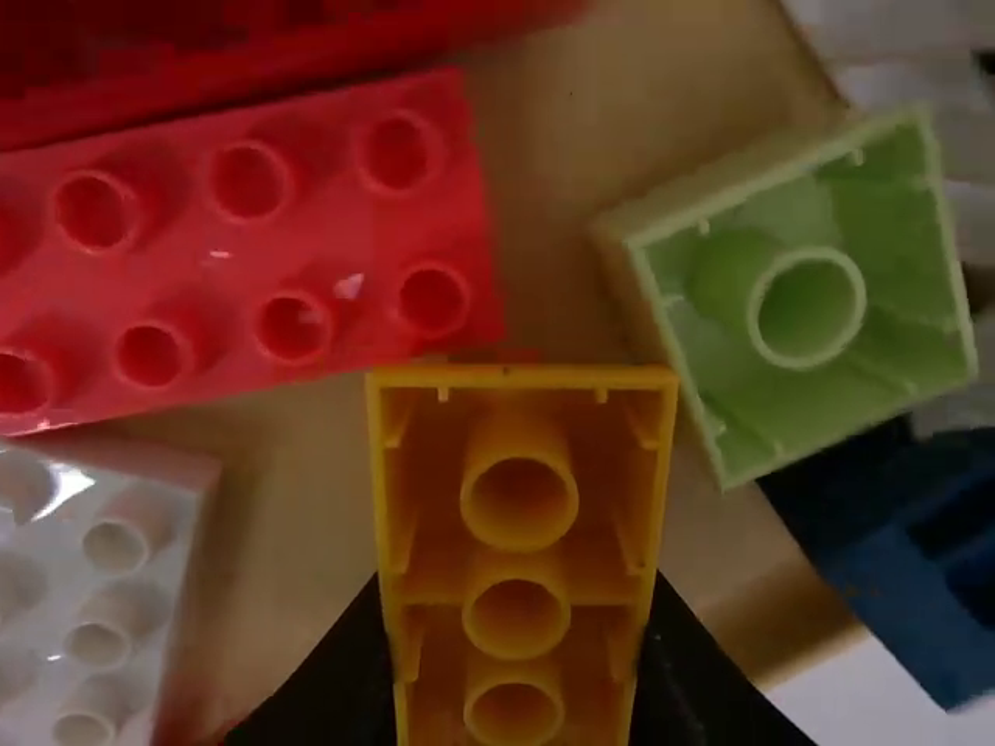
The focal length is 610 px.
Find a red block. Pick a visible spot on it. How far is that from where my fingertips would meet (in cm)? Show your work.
Where the fingertips would meet: pixel (513, 599), depth ≈ 9.5 cm
Red block: pixel (192, 260), depth ≈ 6.9 cm
Forward = object depth - fingertip depth = 6.9 - 9.5 = -2.6 cm
Right of the fingertips ≈ -3.7 cm
Down from the fingertips ≈ -4.8 cm
Total distance = √(forward² + right² + down²) = √((-2.6)² + (-3.7)² + (-4.8)²) = 6.6 cm
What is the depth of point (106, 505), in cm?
7.9
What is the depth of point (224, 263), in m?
0.069
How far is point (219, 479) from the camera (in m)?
0.089
